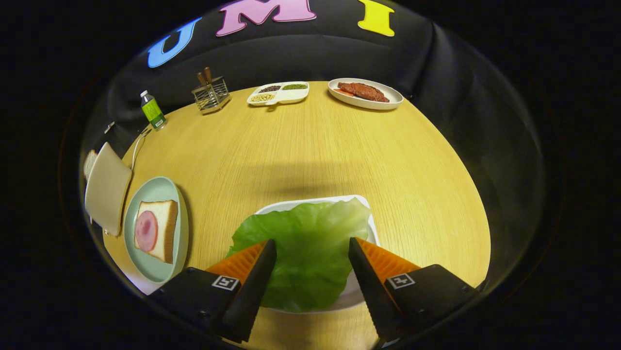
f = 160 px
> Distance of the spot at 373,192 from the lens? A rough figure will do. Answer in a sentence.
In this image, the depth of the spot at 373,192 is roughly 20 cm.
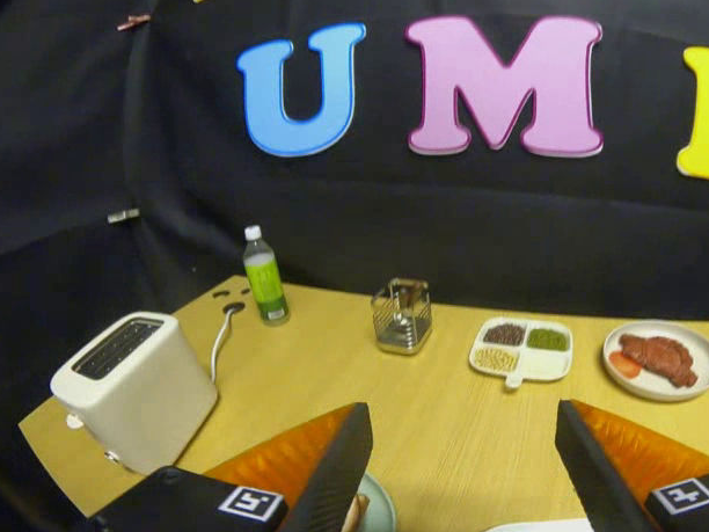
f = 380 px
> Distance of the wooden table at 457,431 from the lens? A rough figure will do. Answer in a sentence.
In this image, the depth of the wooden table at 457,431 is roughly 43 cm.
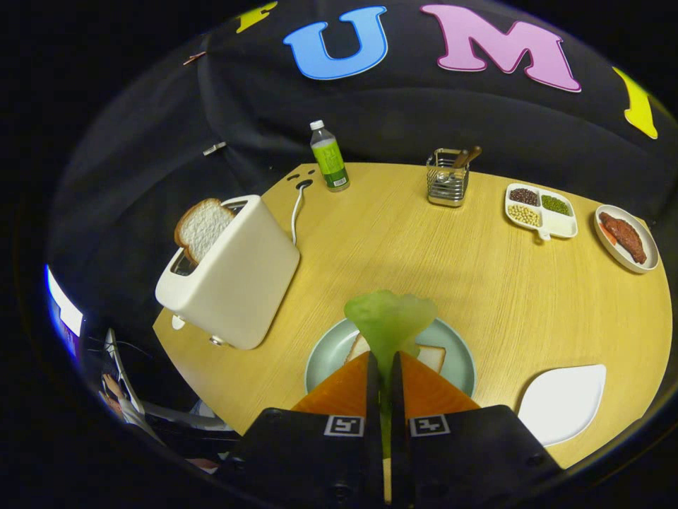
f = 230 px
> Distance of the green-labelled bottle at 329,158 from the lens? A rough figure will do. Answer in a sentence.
In this image, the depth of the green-labelled bottle at 329,158 is roughly 52 cm.
